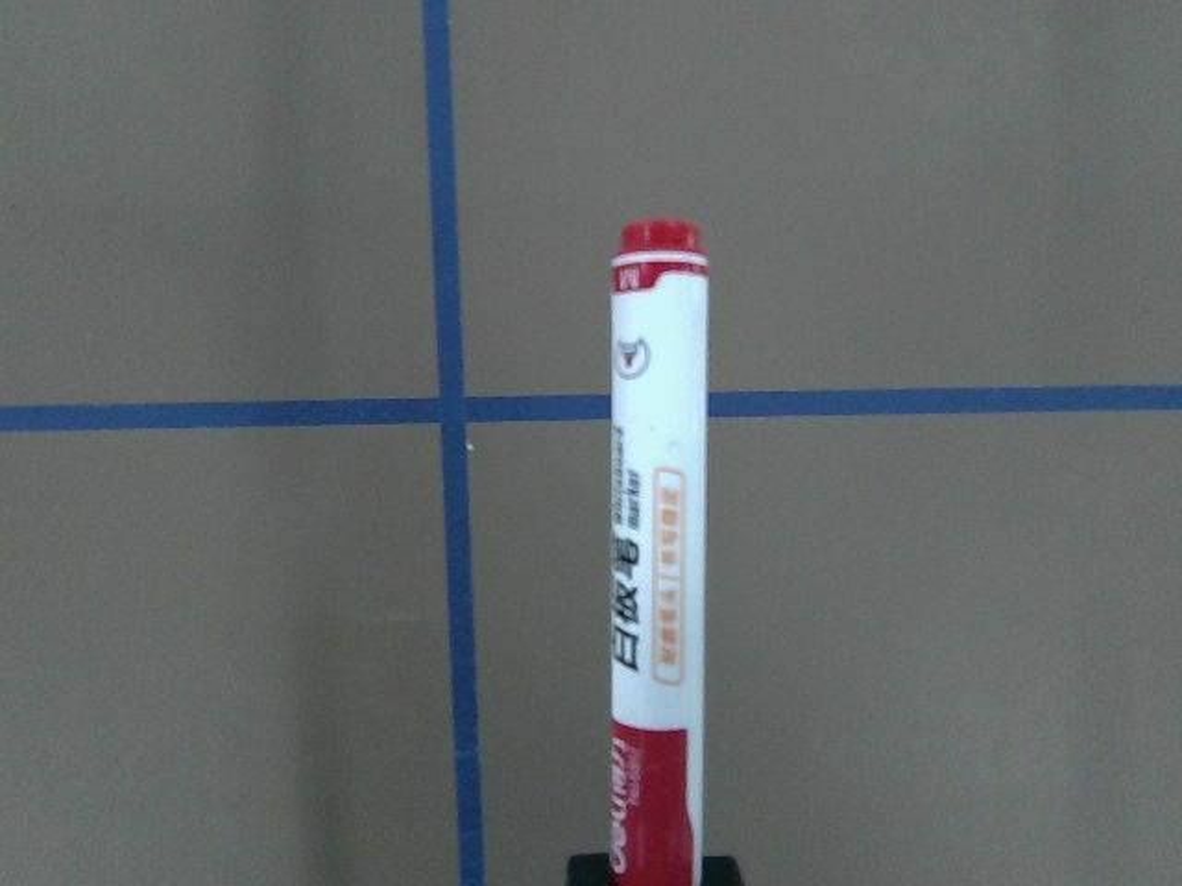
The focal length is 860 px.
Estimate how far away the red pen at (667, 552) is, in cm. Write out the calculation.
Actual size: about 1.4 cm
Opposite edges: (610, 552), (704, 553)
Apparent size = sqrt((704 - 610)^2 + (553 - 552)^2) = 94 px
Distance from the camera = focal length * actual size / apparent size = 860 * 1.4 / 94 = 12.8 cm
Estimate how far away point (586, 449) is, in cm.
33.6
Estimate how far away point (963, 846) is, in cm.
34.6
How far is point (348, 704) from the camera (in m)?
0.339
